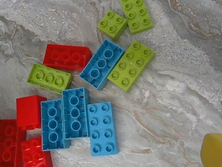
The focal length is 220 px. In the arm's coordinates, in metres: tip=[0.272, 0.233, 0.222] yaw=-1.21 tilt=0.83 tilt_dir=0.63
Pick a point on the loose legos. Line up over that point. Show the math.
Loose legos: pixel (78, 114)
Going straight down, the gripper lands at: (137, 143)
Offset right in the image ≈ -0.073 m
Offset up in the image ≈ 0.038 m
Image right, in the arm's axes = (cos(yaw), sin(yaw)) = (cos(-1.21), sin(-1.21)) = (0.353, -0.936)
Image up, in the arm's axes = (-sin(yaw), cos(yaw)) = (0.936, 0.353)
Move = offset right × image right + offset up × image up = -0.073 × (0.353, -0.936) + 0.038 × (0.936, 0.353) = (0.010, 0.082) m
Goal = tip + move = (0.272, 0.233) + (0.010, 0.082) = (0.282, 0.315) m
Length of the move = √(0.010² + 0.082²) = 0.083 m
Lined up already (within 0.02 m)? 0.083 ≥ 0.02, so no
